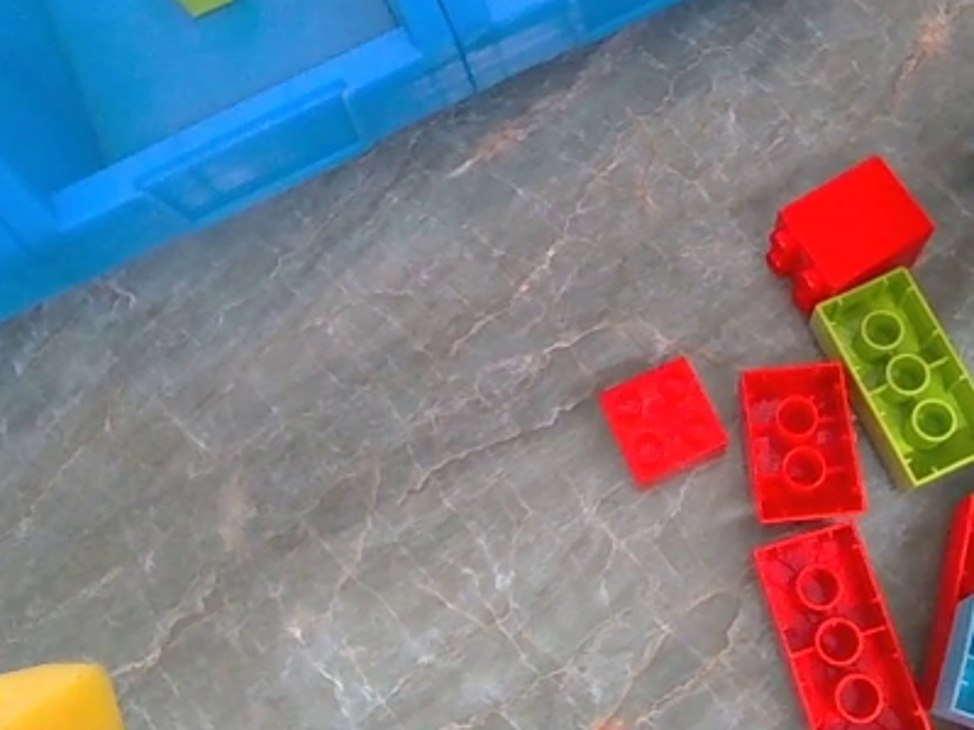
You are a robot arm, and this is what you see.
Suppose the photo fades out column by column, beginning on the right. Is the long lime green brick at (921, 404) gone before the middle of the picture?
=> yes
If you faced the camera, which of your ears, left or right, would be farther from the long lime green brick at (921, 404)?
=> right
